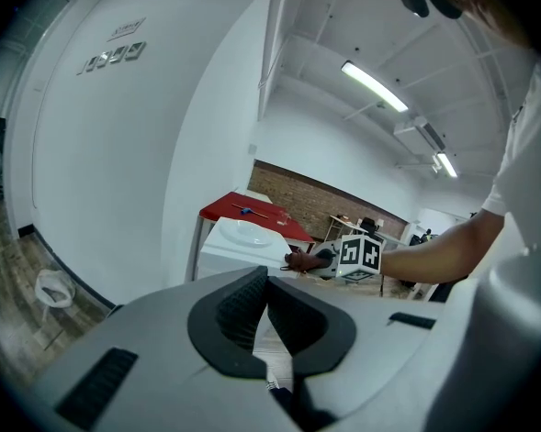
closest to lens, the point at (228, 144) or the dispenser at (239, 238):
The dispenser at (239, 238)
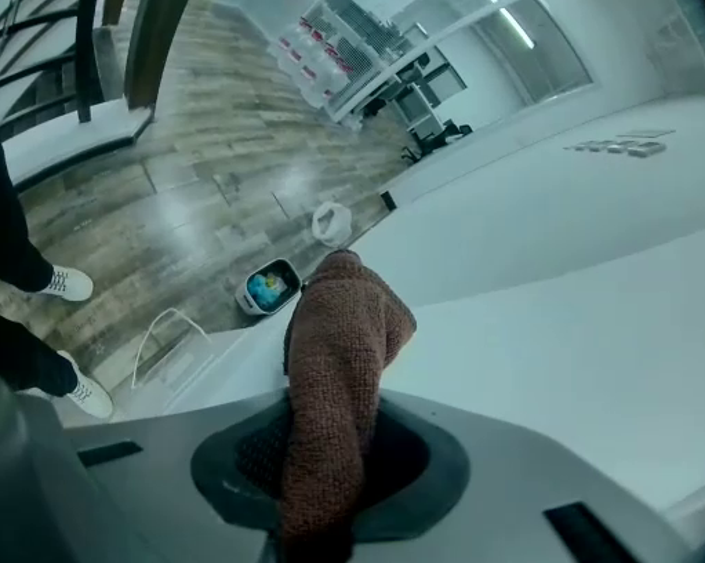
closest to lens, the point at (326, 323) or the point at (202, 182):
The point at (326, 323)
